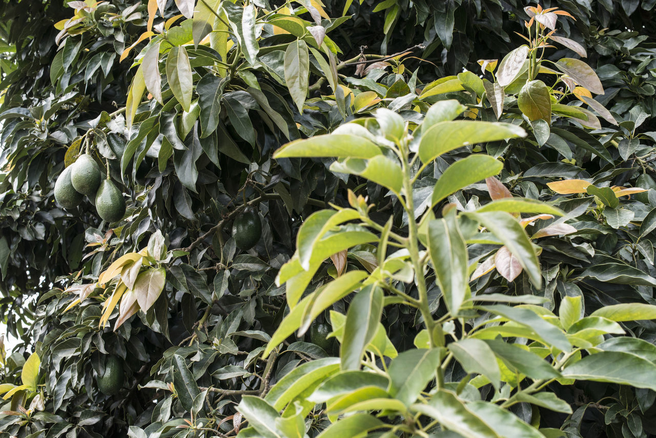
[request] I want to know how far the green leaf near (x=330, y=147) is from the camera.
[A] 2 ft [B] 3 ft
[reply] [B] 3 ft
[request] The yellow leaf near (x=569, y=186) vs the hanging avocado near (x=109, y=201), which is nearer the lens?
[A] the yellow leaf [B] the hanging avocado
[reply] [A] the yellow leaf
[request] Estimate the real-world distance between the hanging avocado near (x=109, y=201) and the green leaf near (x=330, y=147).
[A] 27 ft [B] 13 ft [C] 3 ft [D] 7 ft
[reply] [C] 3 ft
[request] I need the actual distance from the cluster of avocado fruit near (x=89, y=187) to the yellow leaf near (x=569, y=186), not the on-screen one.
[A] 2 ft [B] 4 ft
[reply] [B] 4 ft
[request] Work out how much farther the cluster of avocado fruit near (x=89, y=187) lies from the camera than the point at (x=345, y=238) does.
[A] 2 ft [B] 3 ft [C] 4 ft [D] 1 ft
[reply] [B] 3 ft
[request] distance from camera to the point at (x=207, y=23)?
[A] 14 ft [B] 3 ft [C] 9 ft [D] 5 ft
[reply] [D] 5 ft
